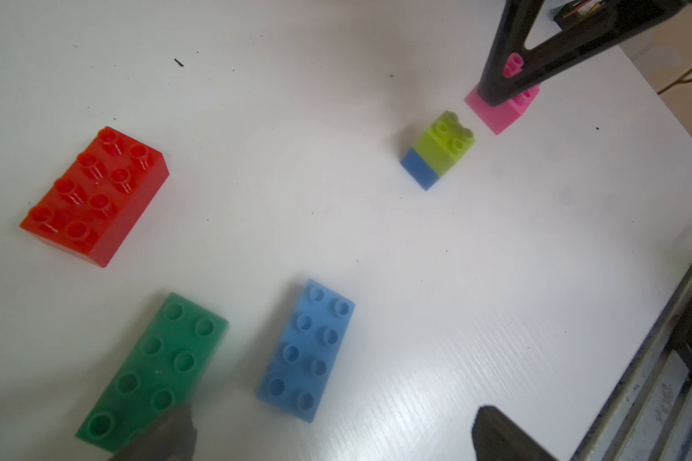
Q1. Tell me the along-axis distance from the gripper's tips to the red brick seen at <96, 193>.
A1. 7.6 cm or so.

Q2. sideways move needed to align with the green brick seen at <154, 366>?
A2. About 8.0 cm to the left.

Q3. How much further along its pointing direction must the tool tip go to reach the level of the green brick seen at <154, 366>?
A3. 3.2 cm.

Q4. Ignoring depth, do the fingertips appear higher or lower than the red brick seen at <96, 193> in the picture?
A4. The fingertips are lower in the picture.

